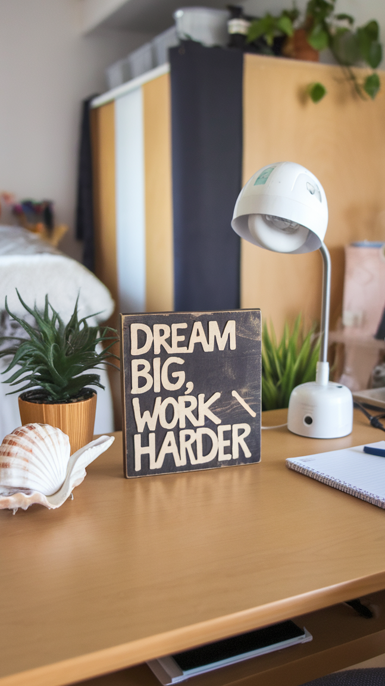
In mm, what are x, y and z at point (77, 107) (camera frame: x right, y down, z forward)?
(-662, -1358, 3497)

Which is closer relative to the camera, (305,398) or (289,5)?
(305,398)

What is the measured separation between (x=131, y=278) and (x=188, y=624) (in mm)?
2493

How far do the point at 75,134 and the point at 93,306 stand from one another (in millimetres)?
1957

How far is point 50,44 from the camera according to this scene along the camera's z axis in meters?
3.41

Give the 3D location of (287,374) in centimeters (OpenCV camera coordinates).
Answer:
(26, 9, 162)

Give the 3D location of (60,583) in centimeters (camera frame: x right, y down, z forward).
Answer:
(-12, 23, 56)

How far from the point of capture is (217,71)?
2.21 meters

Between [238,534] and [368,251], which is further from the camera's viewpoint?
[368,251]

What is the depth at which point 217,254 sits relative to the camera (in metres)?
2.31

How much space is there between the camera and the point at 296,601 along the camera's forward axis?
1.74 feet

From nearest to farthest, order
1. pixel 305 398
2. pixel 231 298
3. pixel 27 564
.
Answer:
1. pixel 27 564
2. pixel 305 398
3. pixel 231 298

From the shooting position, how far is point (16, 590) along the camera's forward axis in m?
0.55

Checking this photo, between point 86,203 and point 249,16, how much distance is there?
4.40 ft

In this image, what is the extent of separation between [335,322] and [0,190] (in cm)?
205

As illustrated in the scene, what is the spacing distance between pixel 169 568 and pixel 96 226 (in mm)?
2951

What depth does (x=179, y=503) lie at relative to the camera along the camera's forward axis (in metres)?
0.74

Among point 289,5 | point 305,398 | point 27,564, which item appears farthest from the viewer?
point 289,5

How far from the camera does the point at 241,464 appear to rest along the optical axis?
88 centimetres

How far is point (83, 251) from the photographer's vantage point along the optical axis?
347 centimetres

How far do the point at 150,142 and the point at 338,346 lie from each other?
1173 millimetres

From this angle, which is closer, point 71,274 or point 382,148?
point 71,274

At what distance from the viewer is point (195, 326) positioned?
2.78 ft
